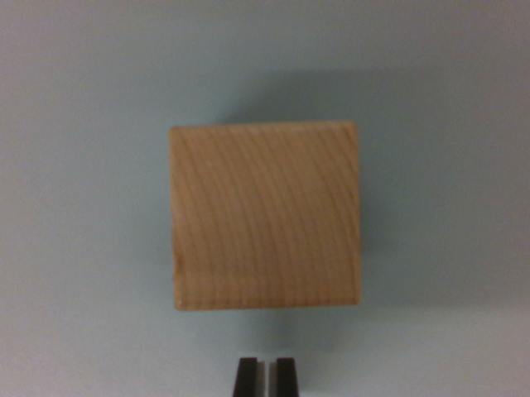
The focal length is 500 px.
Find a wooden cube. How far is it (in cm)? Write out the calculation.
Location: (266, 229)
Edges: (172, 218), (359, 212)
Span in the image = √((359 - 172)² + (218 - 212)²) = 187 px
Actual span ≈ 4.3 cm
Distance from the camera = focal length × actual span / span in the image = 500 × 4.3 / 187 = 11.5 cm
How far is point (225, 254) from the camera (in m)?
0.116
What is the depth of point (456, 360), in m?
0.163
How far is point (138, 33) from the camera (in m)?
0.156
